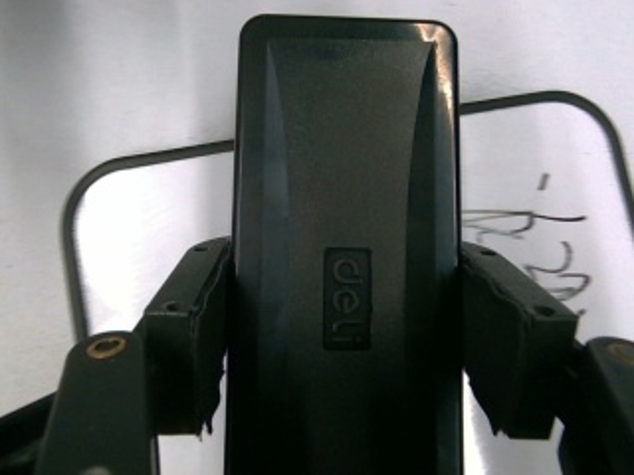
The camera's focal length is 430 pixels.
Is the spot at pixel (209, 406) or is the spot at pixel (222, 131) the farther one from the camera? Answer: the spot at pixel (222, 131)
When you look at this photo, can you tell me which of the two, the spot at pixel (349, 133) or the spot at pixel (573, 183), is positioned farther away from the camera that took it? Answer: the spot at pixel (573, 183)
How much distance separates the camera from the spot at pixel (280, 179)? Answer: 3.2 inches
